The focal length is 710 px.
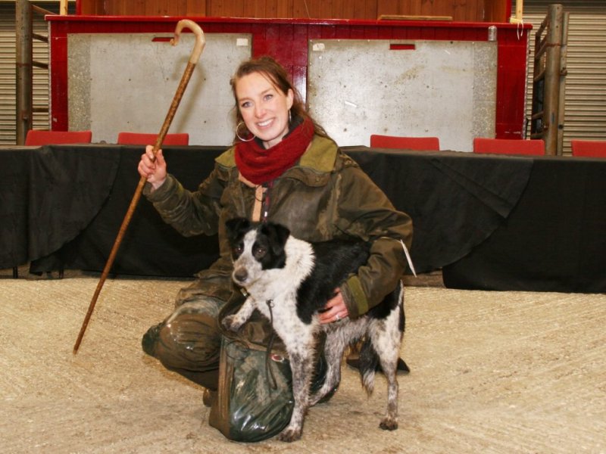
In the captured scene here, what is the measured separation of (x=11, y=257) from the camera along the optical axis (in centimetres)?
514

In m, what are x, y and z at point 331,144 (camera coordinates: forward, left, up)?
(2.75, -0.11, 0.32)

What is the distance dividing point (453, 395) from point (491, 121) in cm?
567

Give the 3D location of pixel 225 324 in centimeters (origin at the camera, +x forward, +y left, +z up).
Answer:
(258, 28, -35)

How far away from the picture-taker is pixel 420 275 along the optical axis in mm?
5695

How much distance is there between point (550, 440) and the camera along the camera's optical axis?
102 inches

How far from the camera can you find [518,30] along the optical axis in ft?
26.2

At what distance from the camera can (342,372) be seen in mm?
3420

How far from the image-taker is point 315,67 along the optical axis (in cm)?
816

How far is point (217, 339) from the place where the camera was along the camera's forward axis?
8.70ft

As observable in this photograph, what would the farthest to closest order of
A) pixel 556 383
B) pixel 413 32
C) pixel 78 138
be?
pixel 413 32 → pixel 78 138 → pixel 556 383

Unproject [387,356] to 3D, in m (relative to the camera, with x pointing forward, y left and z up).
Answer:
(2.63, -0.31, -0.48)

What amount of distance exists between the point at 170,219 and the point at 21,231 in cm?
270

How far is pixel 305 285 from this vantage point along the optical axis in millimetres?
2465

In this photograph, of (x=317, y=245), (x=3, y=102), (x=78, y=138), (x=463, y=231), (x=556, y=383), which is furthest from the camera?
(x=3, y=102)

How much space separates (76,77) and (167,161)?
12.9 feet

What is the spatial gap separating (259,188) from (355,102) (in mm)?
5756

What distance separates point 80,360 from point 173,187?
4.02ft

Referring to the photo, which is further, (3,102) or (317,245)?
(3,102)

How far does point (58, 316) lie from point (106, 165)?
1.30m

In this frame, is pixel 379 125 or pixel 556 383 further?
pixel 379 125

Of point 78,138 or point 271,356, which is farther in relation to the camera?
point 78,138

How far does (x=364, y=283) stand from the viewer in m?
2.45
